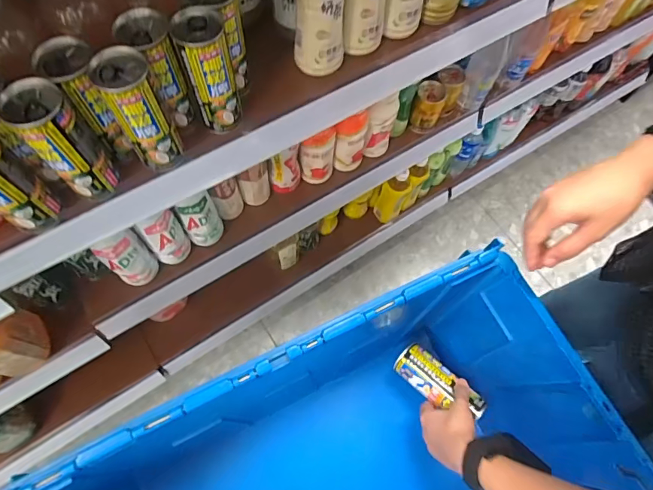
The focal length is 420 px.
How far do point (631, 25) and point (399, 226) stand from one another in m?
0.75

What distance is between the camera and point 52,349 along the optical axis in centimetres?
70.3

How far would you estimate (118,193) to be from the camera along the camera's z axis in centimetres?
48.3

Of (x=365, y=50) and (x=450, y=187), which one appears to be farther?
(x=450, y=187)

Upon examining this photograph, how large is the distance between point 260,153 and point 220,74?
0.384 ft

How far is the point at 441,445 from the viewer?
20.08 inches

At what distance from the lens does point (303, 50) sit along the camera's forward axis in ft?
1.74

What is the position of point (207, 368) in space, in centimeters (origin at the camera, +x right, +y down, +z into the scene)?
(-31.8, 32.9, 111.7)

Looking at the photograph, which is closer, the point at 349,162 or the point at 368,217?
the point at 349,162

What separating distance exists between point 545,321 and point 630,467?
170mm

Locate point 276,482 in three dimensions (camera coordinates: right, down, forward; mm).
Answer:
(-78, 372, 655)

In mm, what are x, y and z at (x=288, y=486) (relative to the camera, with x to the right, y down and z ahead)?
(-59, 378, 656)

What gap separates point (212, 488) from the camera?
632 mm

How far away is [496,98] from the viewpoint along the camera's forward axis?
3.082ft

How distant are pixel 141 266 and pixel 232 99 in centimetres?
35.5

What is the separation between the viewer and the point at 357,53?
22.56 inches

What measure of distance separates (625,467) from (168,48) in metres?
0.65

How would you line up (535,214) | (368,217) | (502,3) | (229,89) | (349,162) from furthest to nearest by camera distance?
(368,217) > (349,162) > (502,3) > (229,89) > (535,214)

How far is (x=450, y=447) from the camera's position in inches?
19.38

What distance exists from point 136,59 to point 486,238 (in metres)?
1.15

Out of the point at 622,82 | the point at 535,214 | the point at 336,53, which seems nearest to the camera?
the point at 535,214

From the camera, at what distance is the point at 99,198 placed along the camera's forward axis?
1.560ft

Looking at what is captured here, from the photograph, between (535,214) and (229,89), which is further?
(229,89)
